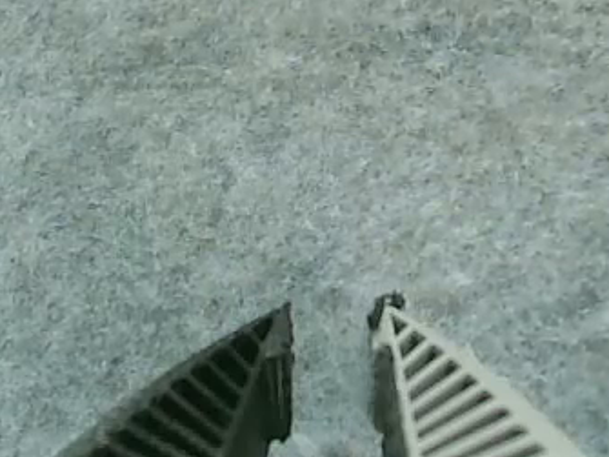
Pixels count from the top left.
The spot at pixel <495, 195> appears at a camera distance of 17.5 centimeters.
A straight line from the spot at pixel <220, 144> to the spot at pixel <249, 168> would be 1.1 centimeters long.
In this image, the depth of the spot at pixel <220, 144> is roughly 20.3 centimeters.
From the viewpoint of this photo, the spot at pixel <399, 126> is 18.8 centimeters away.
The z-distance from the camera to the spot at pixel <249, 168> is 19.8 centimeters.
